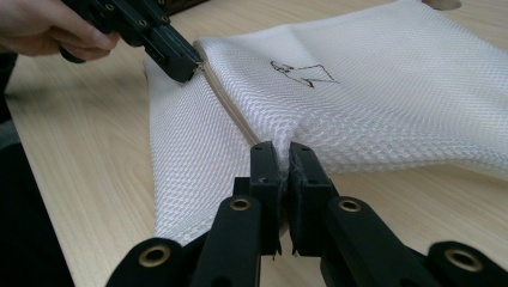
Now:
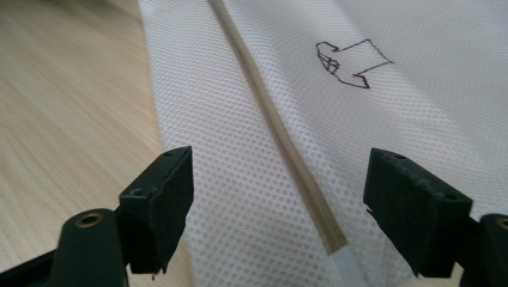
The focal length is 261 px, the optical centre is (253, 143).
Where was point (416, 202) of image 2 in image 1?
on the gripper
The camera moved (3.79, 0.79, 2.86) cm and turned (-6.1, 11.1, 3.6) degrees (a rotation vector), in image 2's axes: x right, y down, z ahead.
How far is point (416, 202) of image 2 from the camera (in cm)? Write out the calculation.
Match in image 1: it moves with the camera, so can't triangulate
Depth: about 7.0 cm
